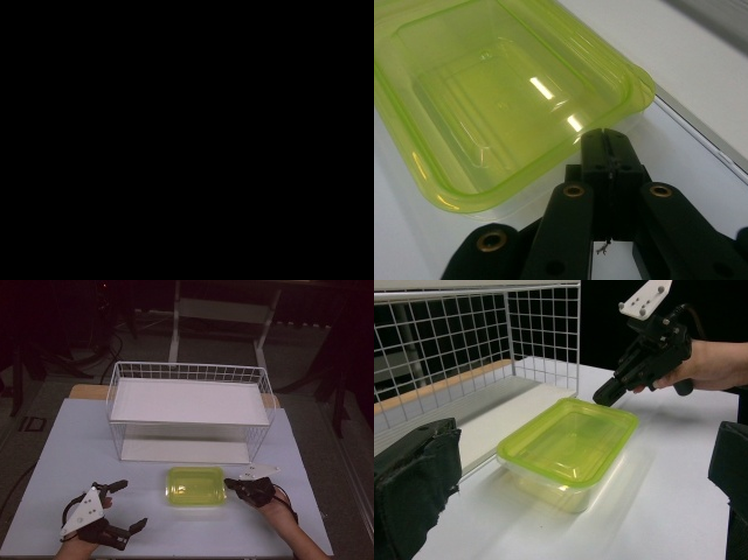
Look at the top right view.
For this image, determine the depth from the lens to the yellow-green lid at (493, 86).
The yellow-green lid at (493, 86) sits about 7.4 in away.
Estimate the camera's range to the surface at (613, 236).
Roughly 3.1 in.
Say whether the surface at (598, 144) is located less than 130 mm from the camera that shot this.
Yes.
